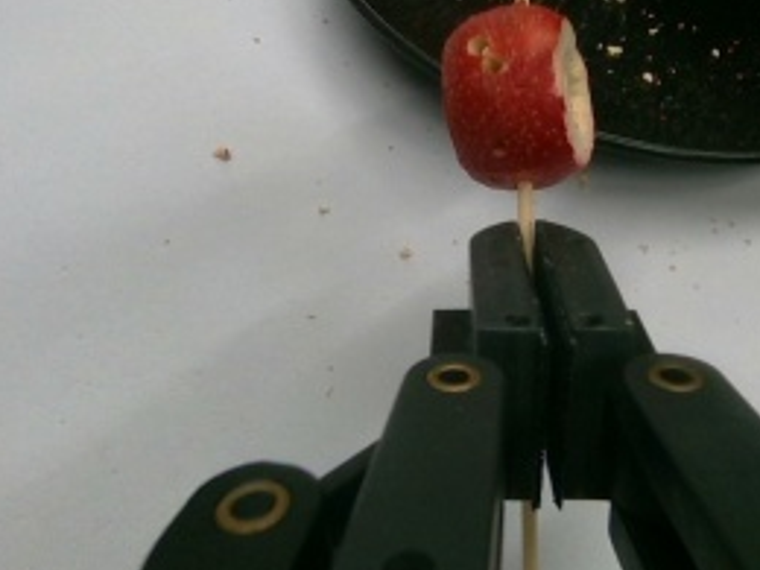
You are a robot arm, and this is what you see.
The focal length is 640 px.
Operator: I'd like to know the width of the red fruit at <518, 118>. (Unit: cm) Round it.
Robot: Around 2 centimeters across.
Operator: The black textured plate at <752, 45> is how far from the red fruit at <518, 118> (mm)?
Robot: Roughly 163 millimeters.
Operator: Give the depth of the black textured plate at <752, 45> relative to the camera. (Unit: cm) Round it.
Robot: That's 21 centimeters.
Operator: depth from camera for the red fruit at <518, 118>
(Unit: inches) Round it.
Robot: 3 inches or so.
